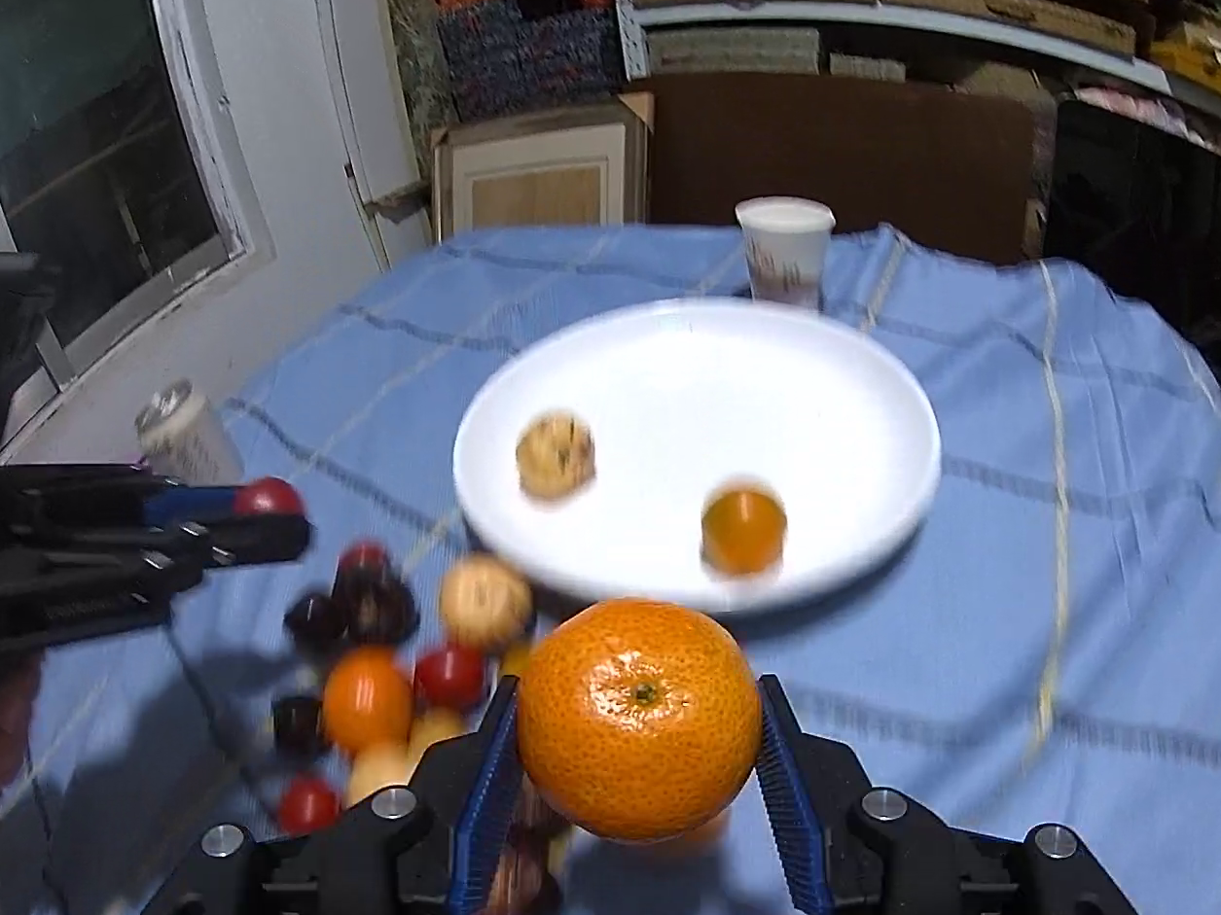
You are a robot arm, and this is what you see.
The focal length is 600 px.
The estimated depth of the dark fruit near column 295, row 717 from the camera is 22 centimeters.
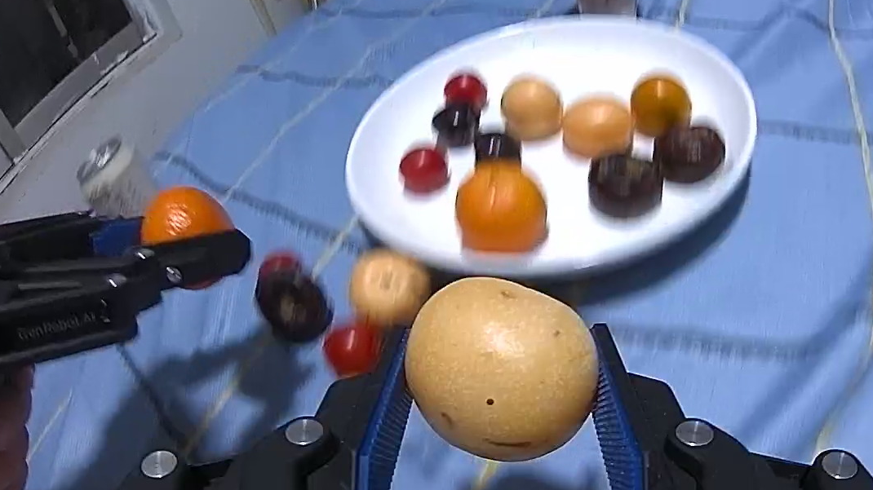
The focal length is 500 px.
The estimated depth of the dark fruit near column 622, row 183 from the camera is 25 centimeters.
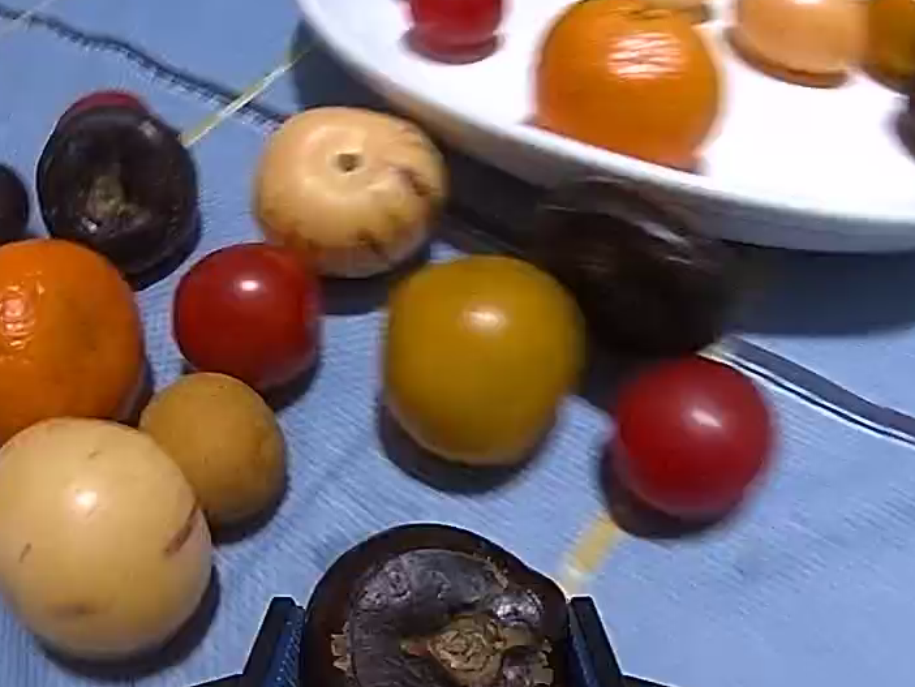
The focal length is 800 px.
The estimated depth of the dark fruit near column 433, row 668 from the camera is 11 centimeters.
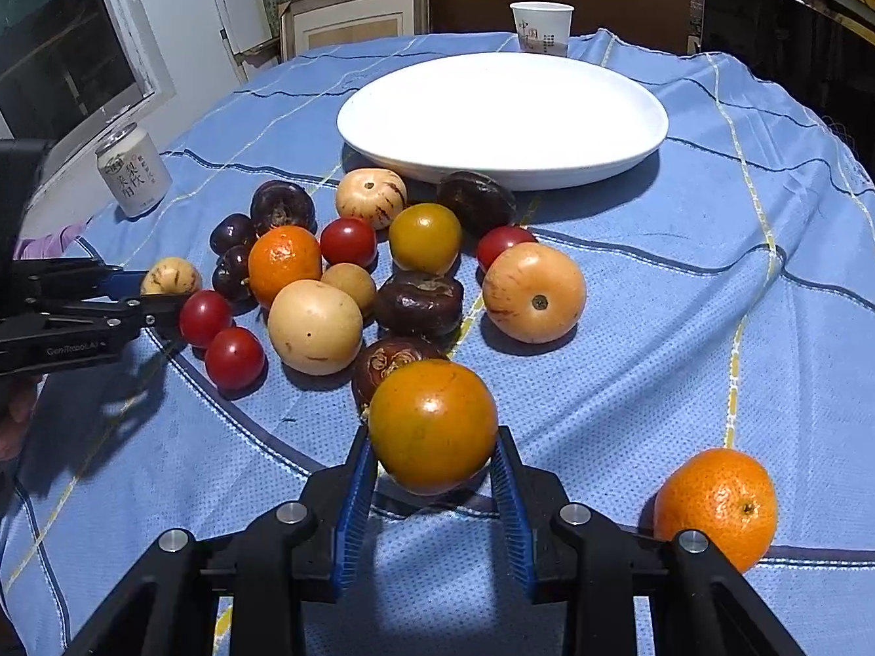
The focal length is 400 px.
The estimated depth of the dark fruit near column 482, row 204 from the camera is 19 centimeters.
